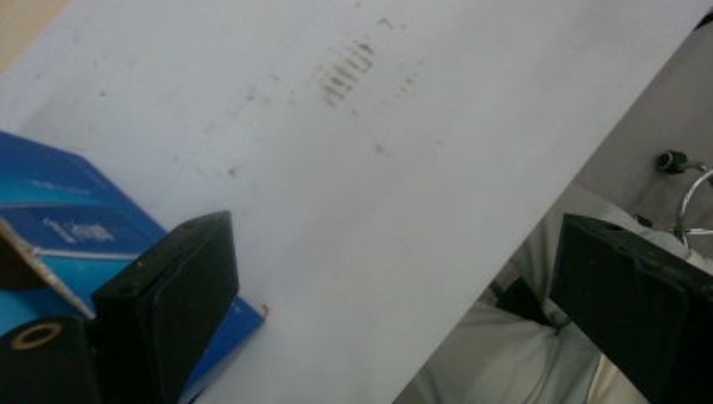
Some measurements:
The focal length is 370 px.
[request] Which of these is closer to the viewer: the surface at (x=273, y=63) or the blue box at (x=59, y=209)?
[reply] The blue box at (x=59, y=209)
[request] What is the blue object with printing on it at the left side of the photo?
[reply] It looks like a cardboard box.
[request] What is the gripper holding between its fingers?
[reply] Nothing.
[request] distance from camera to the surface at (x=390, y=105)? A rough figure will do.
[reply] Around 36cm
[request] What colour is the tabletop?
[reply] The tabletop is white, with some dark smudges on it.
